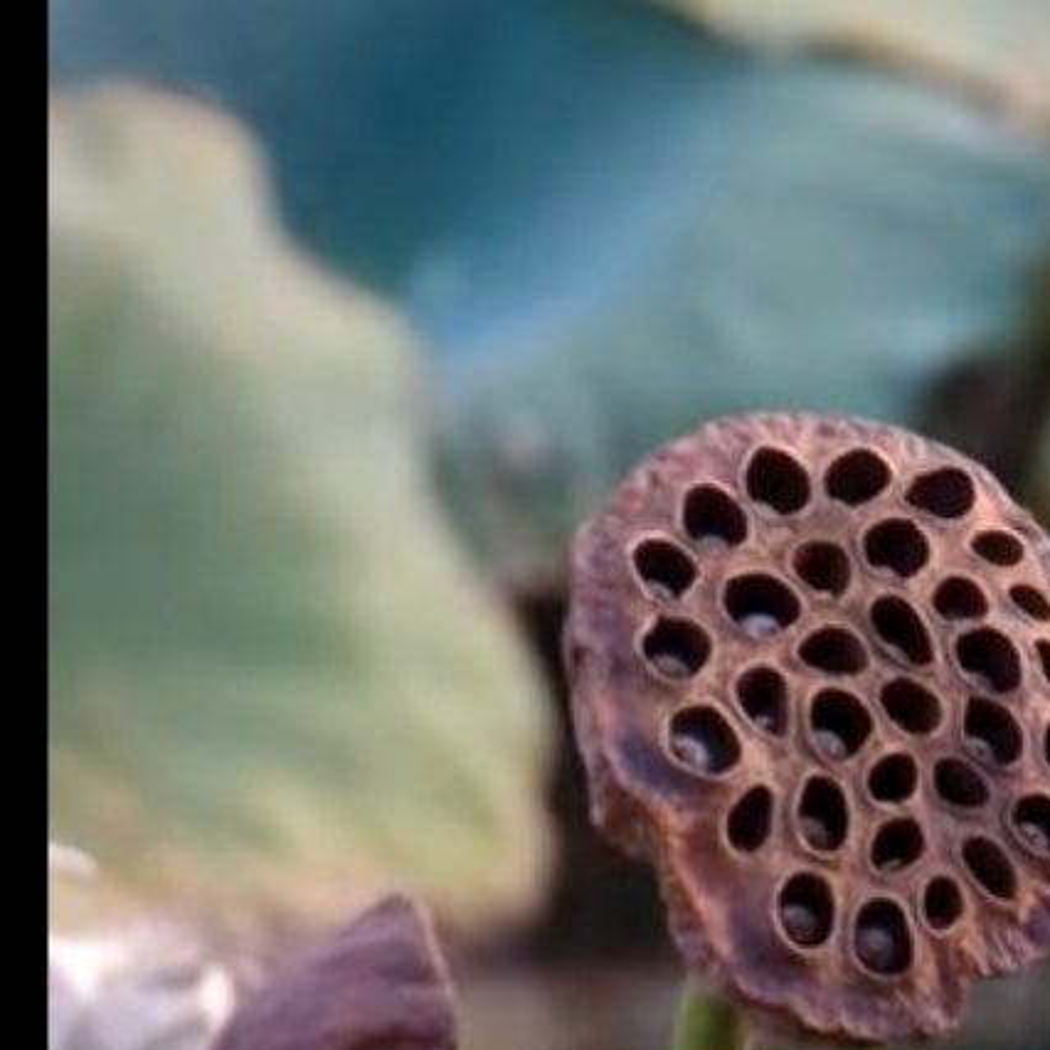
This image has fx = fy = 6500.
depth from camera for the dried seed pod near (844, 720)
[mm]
1075
